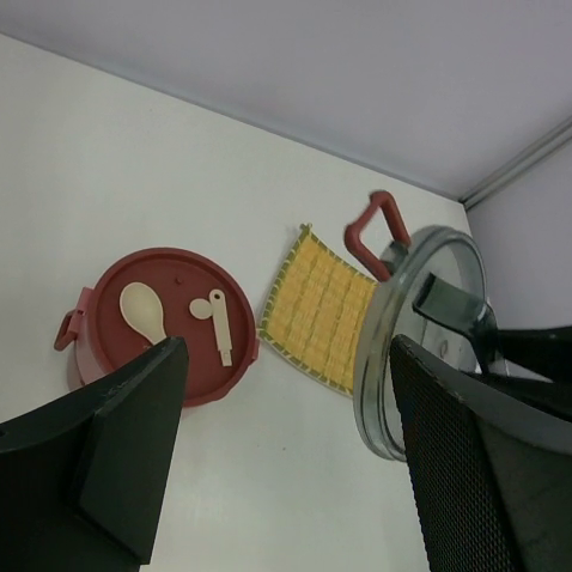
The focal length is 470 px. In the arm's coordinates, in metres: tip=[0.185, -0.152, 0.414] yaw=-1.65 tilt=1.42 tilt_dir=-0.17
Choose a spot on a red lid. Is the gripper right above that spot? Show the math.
Red lid: pixel (182, 275)
Going straight down, the gripper lands at: (84, 486)
Gap right in the picture ≈ 0.027 m
Gap up in the picture ≈ 0.164 m
Picture right, in the arm's axes = (cos(yaw), sin(yaw)) = (cos(-1.65), sin(-1.65)) = (-0.079, -0.997)
Picture up, in the arm's axes = (-sin(yaw), cos(yaw)) = (0.997, -0.079)
Move = gap right · picture right + gap up · picture up = 0.027 · (-0.079, -0.997) + 0.164 · (0.997, -0.079) = (0.161, -0.040) m
Goal = tip + move = (0.185, -0.152) + (0.161, -0.040) = (0.346, -0.192) m
Length of the move = √(0.161² + (-0.040)²) = 0.166 m
Lined up (within 0.02 m)? 0.166 ≥ 0.02, so no
